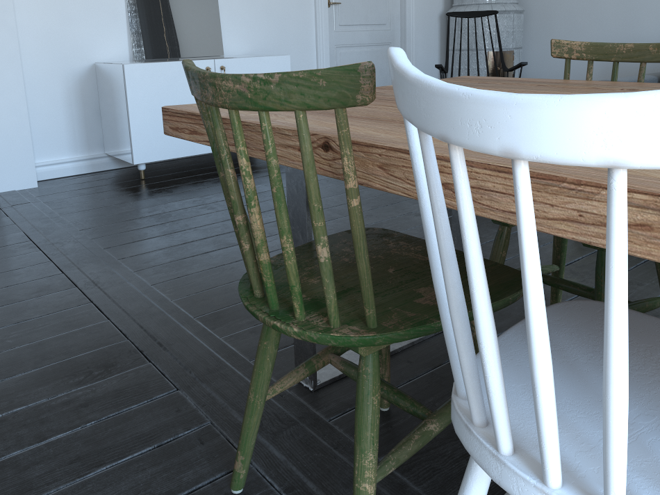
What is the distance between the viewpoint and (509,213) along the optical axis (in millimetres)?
648

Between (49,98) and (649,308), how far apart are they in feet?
12.0

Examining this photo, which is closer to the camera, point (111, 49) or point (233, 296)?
point (233, 296)

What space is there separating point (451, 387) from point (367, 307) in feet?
2.53

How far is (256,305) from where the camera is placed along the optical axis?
38.9 inches

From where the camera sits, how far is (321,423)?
1.44m

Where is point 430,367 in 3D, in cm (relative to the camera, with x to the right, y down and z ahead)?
(26, 31, 166)

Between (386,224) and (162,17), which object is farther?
(162,17)

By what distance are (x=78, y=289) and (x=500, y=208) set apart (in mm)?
1912

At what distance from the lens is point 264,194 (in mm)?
3418

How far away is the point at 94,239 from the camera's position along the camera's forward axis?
108 inches

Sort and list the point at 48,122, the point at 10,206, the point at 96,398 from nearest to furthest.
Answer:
the point at 96,398
the point at 10,206
the point at 48,122

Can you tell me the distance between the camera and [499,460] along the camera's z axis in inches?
25.4

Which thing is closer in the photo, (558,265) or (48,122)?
(558,265)

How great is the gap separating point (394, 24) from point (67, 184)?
3305 mm

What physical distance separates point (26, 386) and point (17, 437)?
0.73 feet

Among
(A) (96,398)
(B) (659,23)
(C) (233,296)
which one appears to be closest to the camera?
(A) (96,398)

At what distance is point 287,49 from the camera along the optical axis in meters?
4.83

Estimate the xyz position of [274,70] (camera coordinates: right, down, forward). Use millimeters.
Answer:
(-392, -1233, 4163)

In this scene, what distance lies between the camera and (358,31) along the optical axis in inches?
208

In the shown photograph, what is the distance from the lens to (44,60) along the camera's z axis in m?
3.76

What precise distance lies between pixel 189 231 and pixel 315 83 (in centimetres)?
221

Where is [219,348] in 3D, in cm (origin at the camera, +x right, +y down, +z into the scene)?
(-31, 28, 178)
